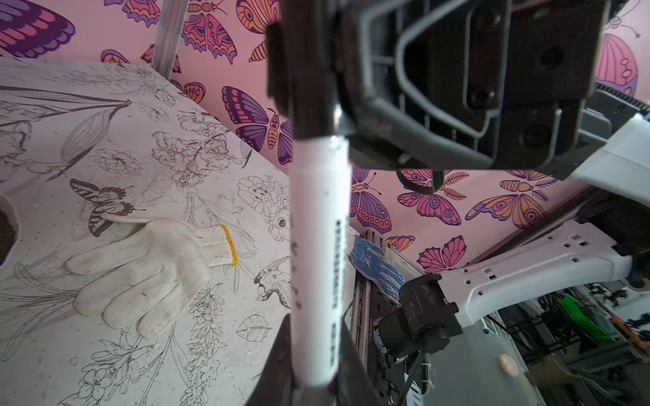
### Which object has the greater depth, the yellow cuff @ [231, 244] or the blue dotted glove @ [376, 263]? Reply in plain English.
The blue dotted glove, I'd say.

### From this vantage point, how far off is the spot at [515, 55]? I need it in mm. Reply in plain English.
Looks like 80 mm.

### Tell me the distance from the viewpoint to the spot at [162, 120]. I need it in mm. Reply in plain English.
I'd estimate 480 mm.

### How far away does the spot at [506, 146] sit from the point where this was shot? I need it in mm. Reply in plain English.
Close to 83 mm.

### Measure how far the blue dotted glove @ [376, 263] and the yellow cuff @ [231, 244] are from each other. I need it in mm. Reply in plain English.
My estimate is 369 mm.

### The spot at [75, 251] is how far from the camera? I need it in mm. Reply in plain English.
252 mm or so.

